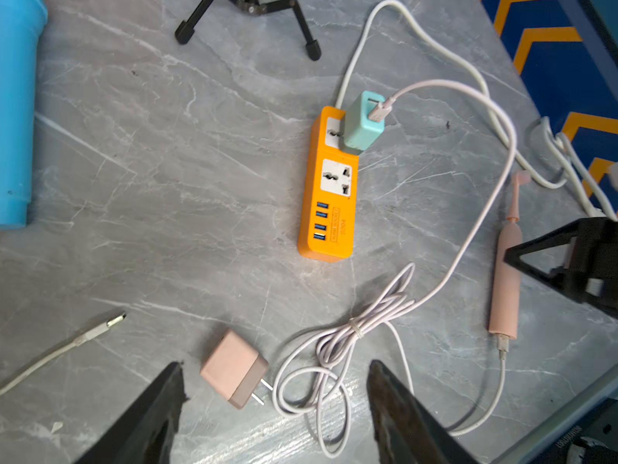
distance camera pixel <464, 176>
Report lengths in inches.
15.3
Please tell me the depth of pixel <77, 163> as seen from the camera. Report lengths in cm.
22.1
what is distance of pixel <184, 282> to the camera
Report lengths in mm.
235
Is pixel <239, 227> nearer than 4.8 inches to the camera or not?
no
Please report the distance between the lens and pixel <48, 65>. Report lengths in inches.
9.0
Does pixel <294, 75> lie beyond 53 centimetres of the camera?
no
